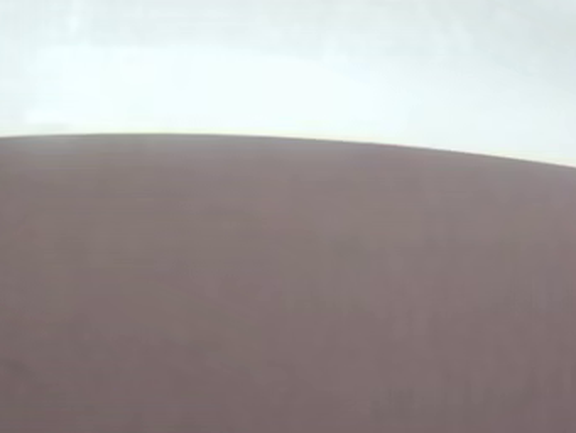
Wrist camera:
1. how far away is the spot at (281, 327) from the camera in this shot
It's 12 inches away.
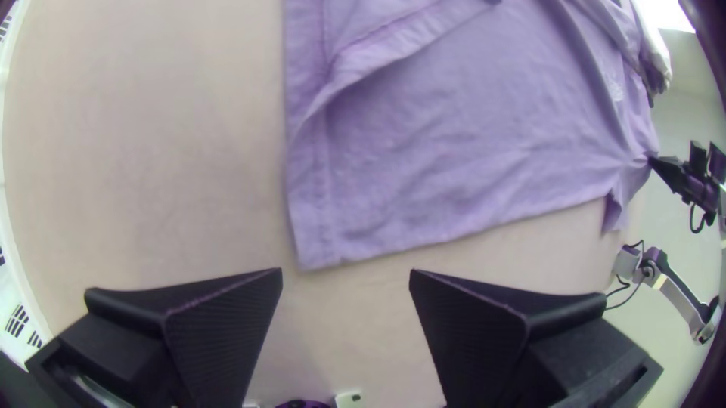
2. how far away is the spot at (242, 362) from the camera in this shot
It's 3 inches away.
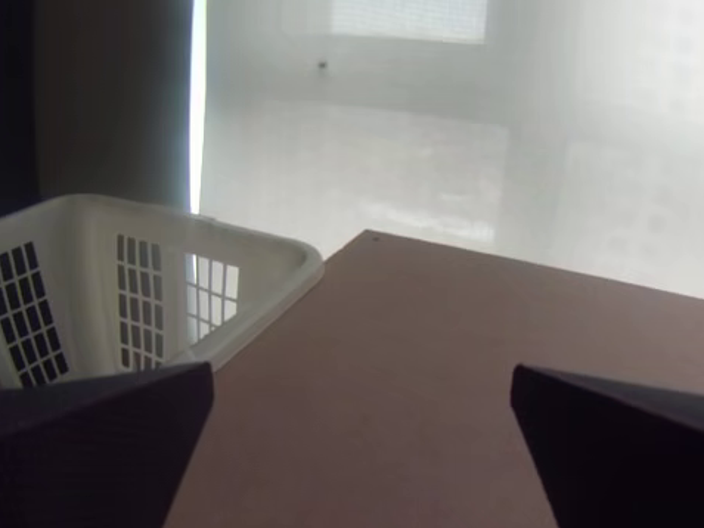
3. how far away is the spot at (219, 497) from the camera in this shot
It's 9 inches away.
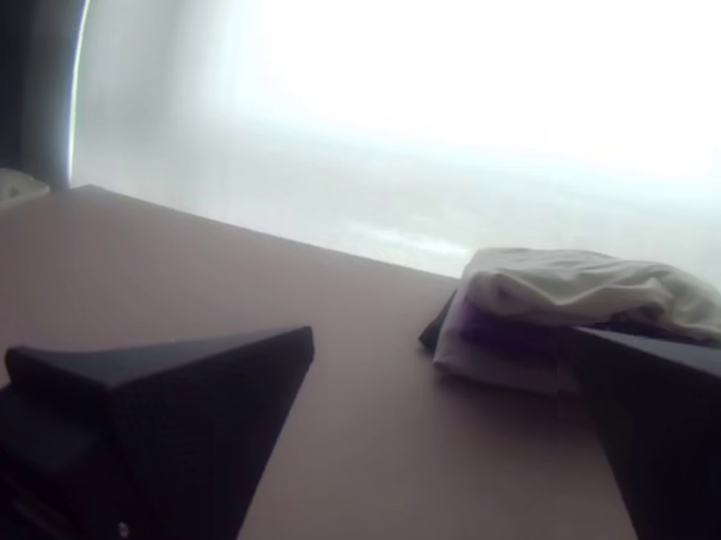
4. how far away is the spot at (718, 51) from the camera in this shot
It's 16 inches away.
